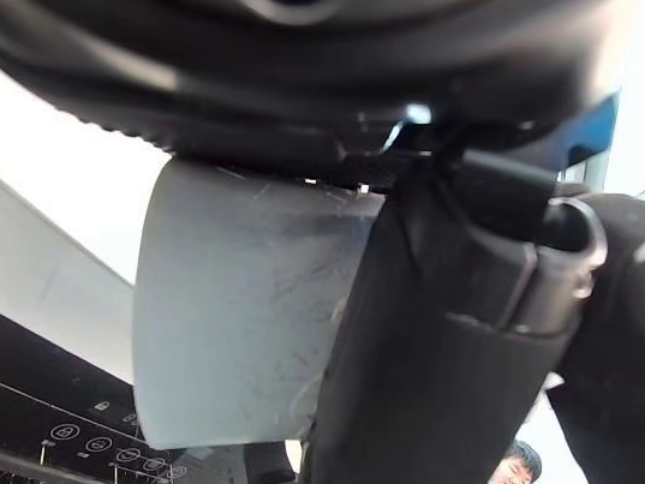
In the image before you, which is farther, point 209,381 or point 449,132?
point 209,381

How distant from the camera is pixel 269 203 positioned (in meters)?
0.08

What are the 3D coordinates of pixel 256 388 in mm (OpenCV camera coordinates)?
(-15, 33, 81)

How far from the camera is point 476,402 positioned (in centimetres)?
5.4

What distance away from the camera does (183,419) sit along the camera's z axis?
8.2cm

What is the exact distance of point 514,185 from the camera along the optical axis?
0.05 metres

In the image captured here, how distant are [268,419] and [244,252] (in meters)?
0.04

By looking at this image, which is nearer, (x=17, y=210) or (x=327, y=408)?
(x=327, y=408)

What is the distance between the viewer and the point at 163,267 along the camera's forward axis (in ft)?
0.25

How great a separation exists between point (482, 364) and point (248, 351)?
0.05 meters

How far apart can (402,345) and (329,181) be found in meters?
0.04

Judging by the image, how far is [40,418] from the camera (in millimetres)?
207

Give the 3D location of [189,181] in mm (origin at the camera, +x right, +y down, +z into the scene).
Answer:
(-27, -12, 78)

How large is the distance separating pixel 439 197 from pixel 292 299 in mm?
41

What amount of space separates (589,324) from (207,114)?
2.82 inches

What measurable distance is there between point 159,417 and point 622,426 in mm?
92

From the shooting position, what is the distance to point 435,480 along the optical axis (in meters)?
0.06

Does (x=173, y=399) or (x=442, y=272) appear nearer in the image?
(x=442, y=272)

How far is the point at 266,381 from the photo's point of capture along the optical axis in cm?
8.1

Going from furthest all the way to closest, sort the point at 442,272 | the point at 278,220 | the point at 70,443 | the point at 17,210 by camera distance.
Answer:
the point at 70,443
the point at 17,210
the point at 278,220
the point at 442,272

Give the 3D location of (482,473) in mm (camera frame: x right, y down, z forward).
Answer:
(28, 40, 59)

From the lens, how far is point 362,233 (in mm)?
78

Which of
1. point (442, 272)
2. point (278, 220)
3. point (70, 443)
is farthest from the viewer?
point (70, 443)
